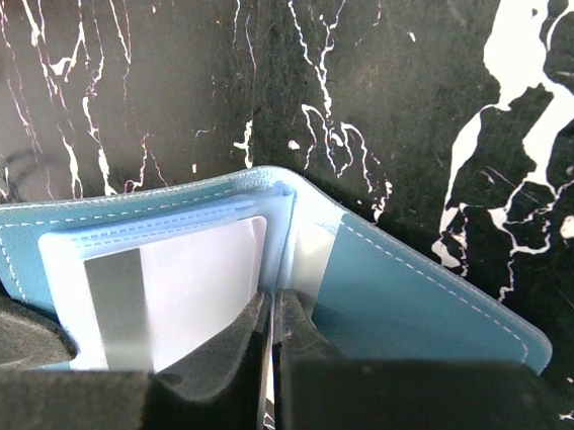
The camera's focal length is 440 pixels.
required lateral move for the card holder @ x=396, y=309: Right
